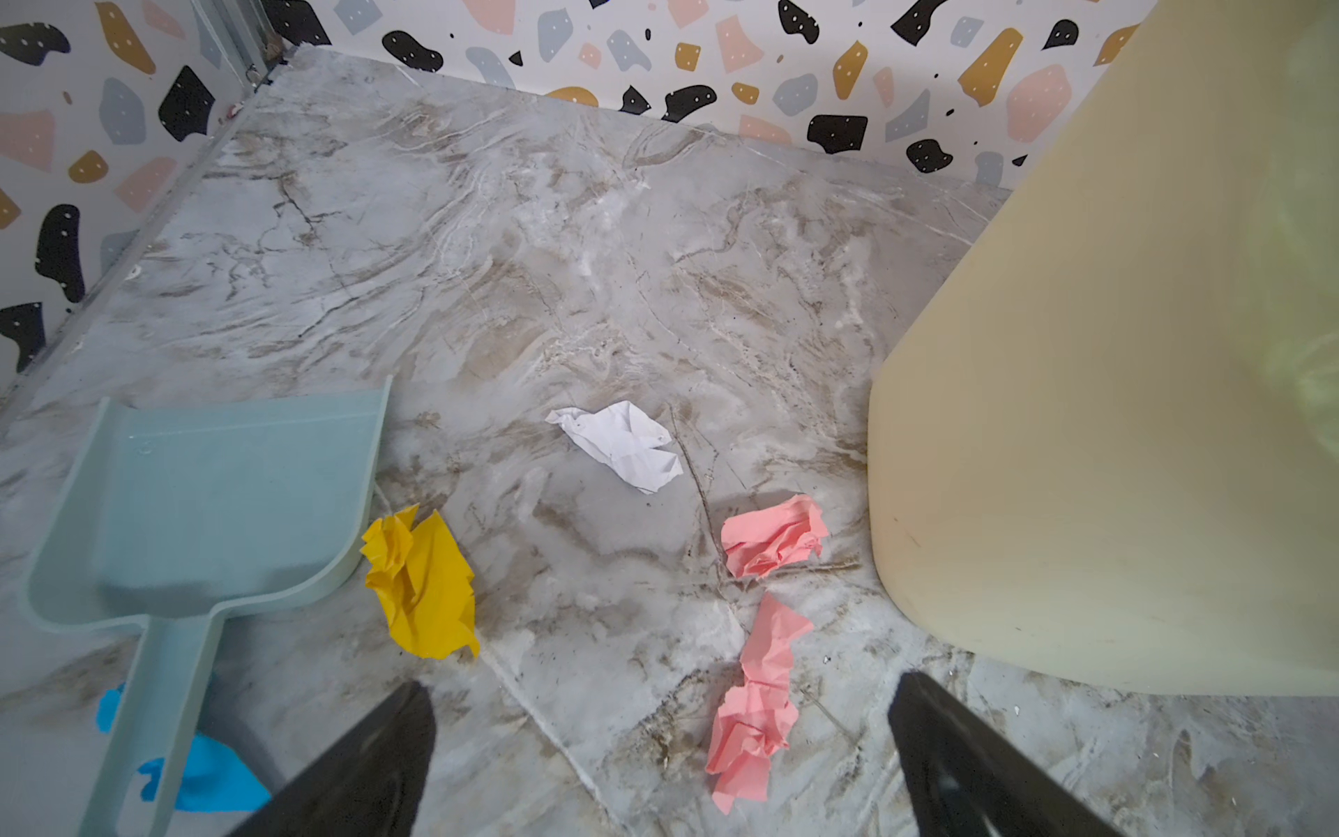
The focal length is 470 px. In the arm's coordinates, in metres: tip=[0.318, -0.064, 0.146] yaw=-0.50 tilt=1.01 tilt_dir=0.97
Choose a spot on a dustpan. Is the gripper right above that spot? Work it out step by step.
Dustpan: at (217, 508)
Spot straight below the gripper: (607, 729)
Offset right in the image: about -0.192 m
Offset up in the image: about 0.088 m
Image right, in the arm's axes = (cos(yaw), sin(yaw)) = (cos(-0.50), sin(-0.50)) = (0.878, -0.479)
Image up, in the arm's axes = (-sin(yaw), cos(yaw)) = (0.479, 0.878)
Move = offset right * image right + offset up * image up = -0.192 * (0.878, -0.479) + 0.088 * (0.479, 0.878) = (-0.126, 0.169) m
Goal = tip + move = (0.318, -0.064) + (-0.126, 0.169) = (0.192, 0.105) m
Length of the move = sqrt((-0.126)^2 + 0.169^2) = 0.211 m
Lined up (within 0.02 m)? 0.211 >= 0.02, so no
